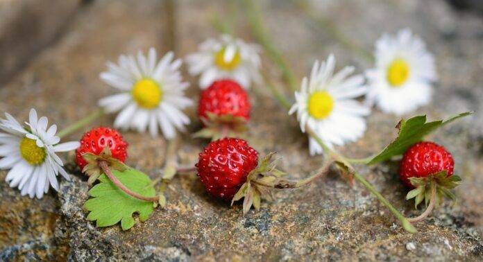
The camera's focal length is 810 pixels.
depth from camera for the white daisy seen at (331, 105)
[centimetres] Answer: ~18.4 centimetres.
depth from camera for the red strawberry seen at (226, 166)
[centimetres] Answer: ~15.8 centimetres.
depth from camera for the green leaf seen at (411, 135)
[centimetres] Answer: ~16.6 centimetres.
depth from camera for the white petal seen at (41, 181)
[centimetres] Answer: ~16.3 centimetres.
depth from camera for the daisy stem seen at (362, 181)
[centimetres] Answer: ~16.2 centimetres.
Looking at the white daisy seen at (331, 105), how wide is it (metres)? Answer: ~0.021 metres.
